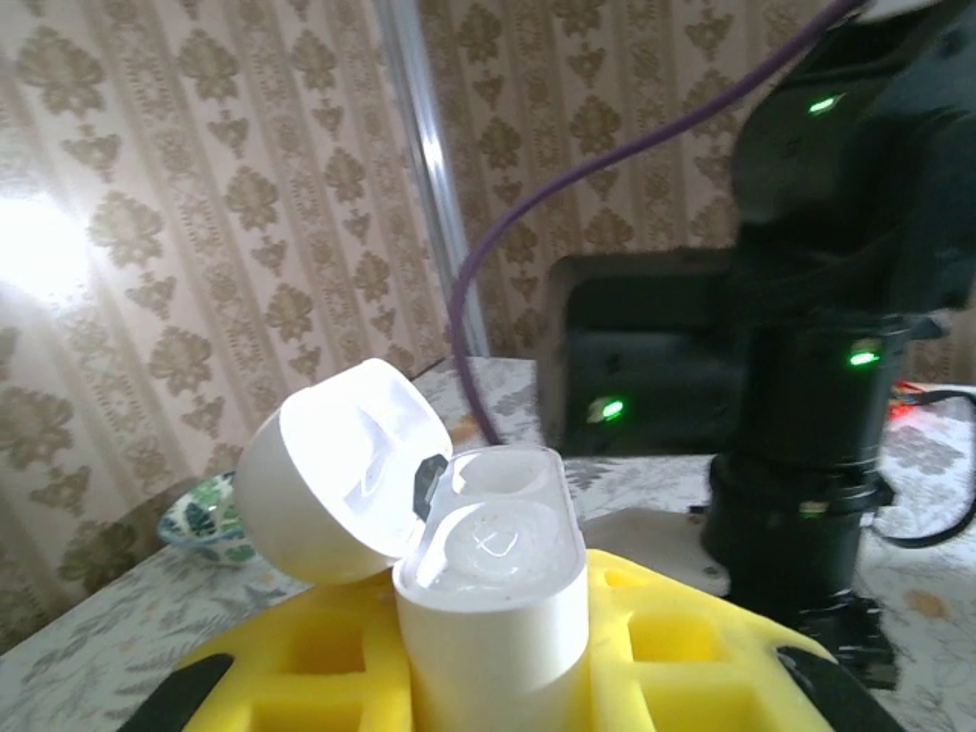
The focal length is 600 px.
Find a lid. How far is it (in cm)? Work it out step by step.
Pixel: (330, 471)
Endpoints: (279, 411), (413, 544)
Span in pixels = sqrt((413 - 279)^2 + (544 - 411)^2) = 189 px
Real span ≈ 2.0 cm
Depth = focal length * real span / span in pixels = 600 * 2.0 / 189 = 6.3 cm
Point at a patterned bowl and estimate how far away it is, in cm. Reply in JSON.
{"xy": [205, 525], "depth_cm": 55.5}
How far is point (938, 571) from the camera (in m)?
0.379
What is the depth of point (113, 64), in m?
0.540
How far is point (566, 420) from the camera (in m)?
0.187
